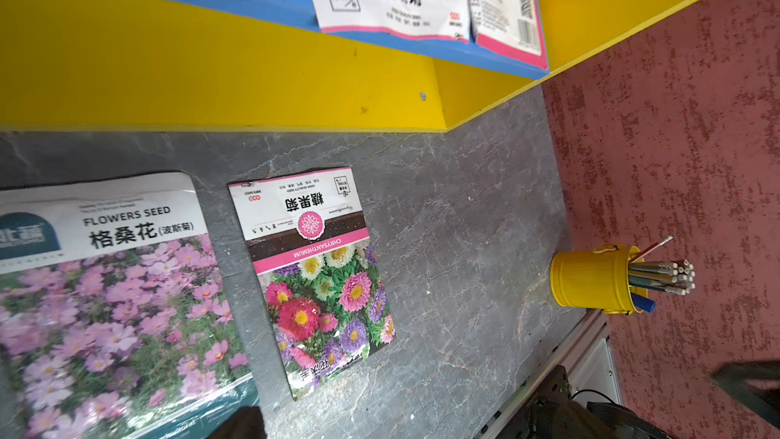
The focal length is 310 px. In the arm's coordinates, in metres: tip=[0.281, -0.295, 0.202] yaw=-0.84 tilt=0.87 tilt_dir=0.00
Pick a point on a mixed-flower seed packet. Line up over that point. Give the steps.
Mixed-flower seed packet: pixel (322, 281)
Going straight down, the gripper lands at: (259, 340)
Gap right in the image: about 0.051 m
Gap up in the image: about 0.045 m
Image right, in the arm's axes = (cos(yaw), sin(yaw)) = (cos(-0.84), sin(-0.84)) = (0.667, -0.745)
Image up, in the arm's axes = (-sin(yaw), cos(yaw)) = (0.745, 0.667)
Move = gap right * image right + gap up * image up = 0.051 * (0.667, -0.745) + 0.045 * (0.745, 0.667) = (0.068, -0.008) m
Goal = tip + move = (0.281, -0.295) + (0.068, -0.008) = (0.349, -0.303) m
Distance to move = sqrt(0.068^2 + (-0.008)^2) = 0.068 m
Lined up to begin with (within 0.02 m)? 0.068 >= 0.02, so no
